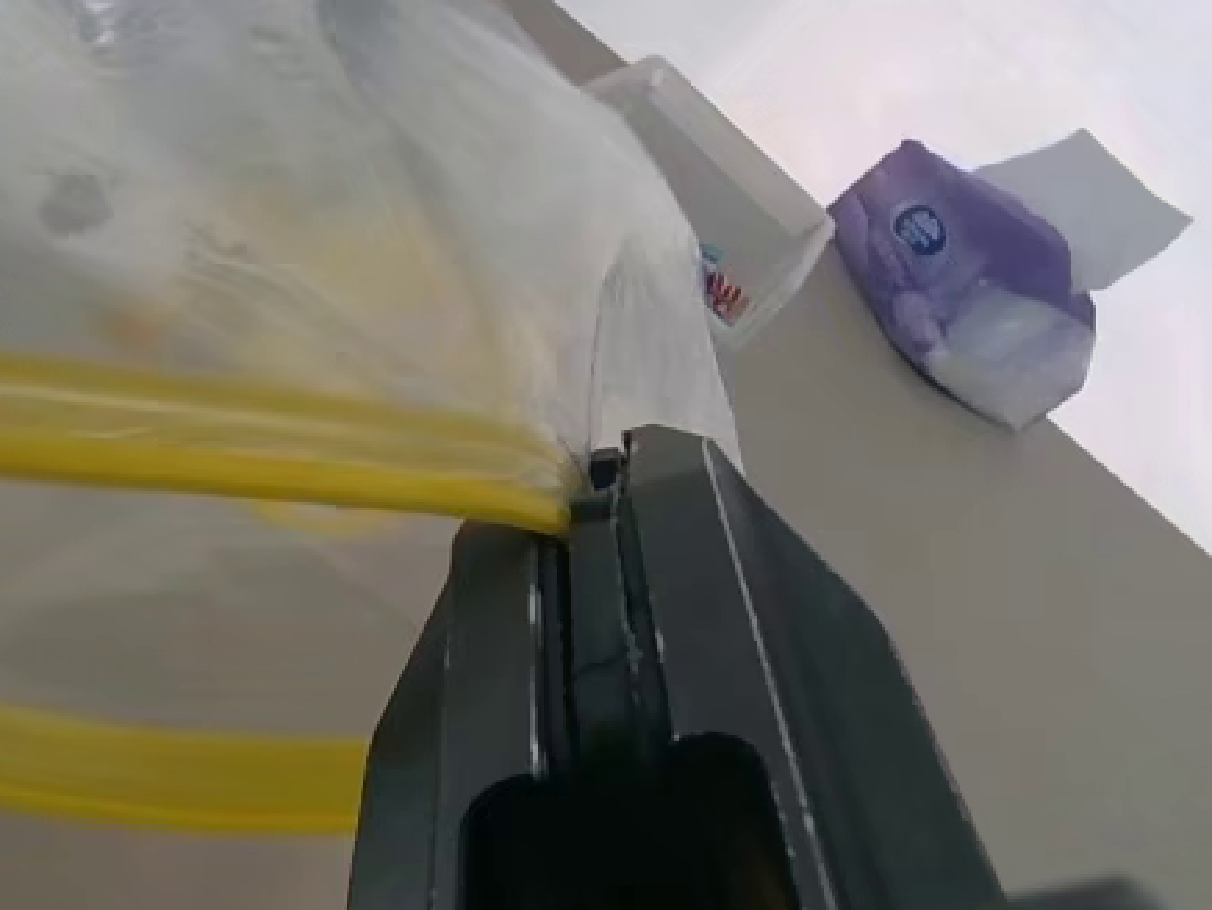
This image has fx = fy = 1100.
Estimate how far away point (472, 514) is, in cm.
7.8
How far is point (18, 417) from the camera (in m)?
0.065
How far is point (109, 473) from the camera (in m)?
0.066
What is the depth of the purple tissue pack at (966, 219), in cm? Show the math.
Actual size ≈ 12.9 cm
Endpoints: (891, 156), (1094, 329)
Size in the image = √((1094 − 891)² + (329 − 156)²) = 267 px
Distance from the camera = focal length × actual size / size in the image = 1100 × 12.9 / 267 = 53.1 cm
